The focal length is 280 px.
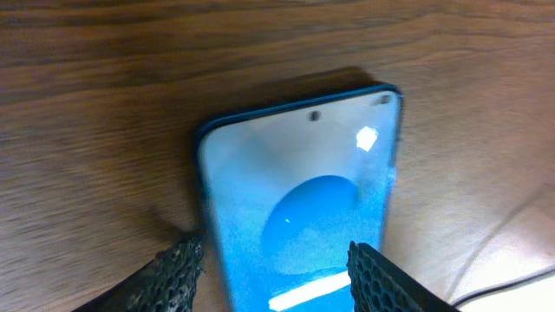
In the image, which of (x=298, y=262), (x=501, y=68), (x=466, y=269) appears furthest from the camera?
(x=466, y=269)

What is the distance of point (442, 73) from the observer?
125 millimetres

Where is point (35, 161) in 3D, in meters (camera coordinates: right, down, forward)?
(-0.061, 0.001, 0.071)

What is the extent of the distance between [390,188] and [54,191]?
13.2 cm

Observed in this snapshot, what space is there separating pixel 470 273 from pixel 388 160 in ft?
0.608

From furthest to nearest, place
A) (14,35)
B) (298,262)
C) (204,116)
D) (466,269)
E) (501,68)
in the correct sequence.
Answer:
(466,269), (501,68), (298,262), (204,116), (14,35)

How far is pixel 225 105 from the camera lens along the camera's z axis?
0.087 metres

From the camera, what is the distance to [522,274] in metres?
0.303

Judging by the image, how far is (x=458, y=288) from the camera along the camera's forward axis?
0.233 meters

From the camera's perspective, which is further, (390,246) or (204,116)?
(390,246)

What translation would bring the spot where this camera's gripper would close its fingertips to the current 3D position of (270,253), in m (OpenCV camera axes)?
(-0.002, 0.004, 0.015)

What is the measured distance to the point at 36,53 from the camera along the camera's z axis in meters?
0.063

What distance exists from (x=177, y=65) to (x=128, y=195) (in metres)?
0.041

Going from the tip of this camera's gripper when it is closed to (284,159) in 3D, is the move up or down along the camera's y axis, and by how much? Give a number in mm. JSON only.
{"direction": "up", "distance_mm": 33}

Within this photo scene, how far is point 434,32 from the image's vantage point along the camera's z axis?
113 millimetres

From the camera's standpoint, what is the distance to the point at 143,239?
0.301 feet

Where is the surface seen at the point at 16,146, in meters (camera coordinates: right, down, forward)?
(-0.064, -0.003, 0.068)

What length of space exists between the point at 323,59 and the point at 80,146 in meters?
0.078

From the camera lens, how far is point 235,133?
0.282 ft

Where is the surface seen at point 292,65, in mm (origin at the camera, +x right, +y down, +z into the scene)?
(5, -30, 92)

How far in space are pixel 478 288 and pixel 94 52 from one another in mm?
329

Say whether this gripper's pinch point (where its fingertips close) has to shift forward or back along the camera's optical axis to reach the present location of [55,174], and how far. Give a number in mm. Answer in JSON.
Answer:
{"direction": "back", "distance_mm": 22}

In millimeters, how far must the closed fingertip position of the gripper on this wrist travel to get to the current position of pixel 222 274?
28

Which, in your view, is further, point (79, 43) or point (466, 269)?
point (466, 269)

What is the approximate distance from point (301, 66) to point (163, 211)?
0.215 ft

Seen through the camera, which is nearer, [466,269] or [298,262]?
[298,262]

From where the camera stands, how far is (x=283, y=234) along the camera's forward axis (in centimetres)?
11.0
